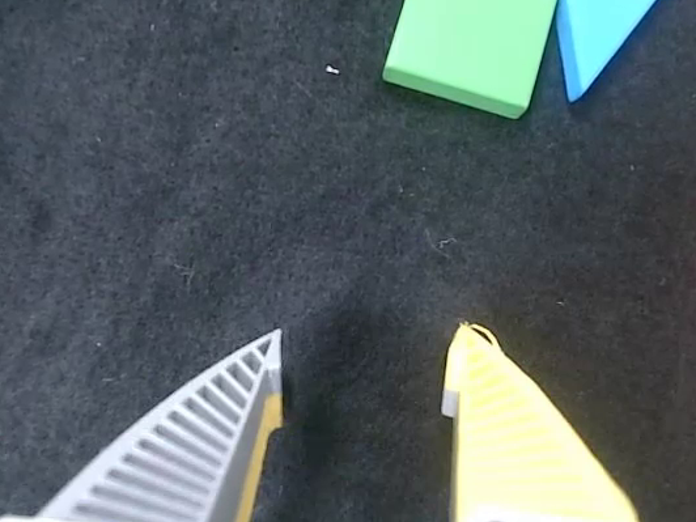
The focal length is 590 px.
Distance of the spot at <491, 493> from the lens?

Somewhere near 8.1 centimetres.

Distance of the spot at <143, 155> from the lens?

Somewhere near 15.2 centimetres.

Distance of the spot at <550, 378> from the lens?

Somewhere near 14.9 centimetres.

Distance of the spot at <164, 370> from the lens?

Somewhere near 14.5 centimetres.

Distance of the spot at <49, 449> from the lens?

Somewhere near 14.1 centimetres.

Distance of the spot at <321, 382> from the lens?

Somewhere near 14.6 centimetres.

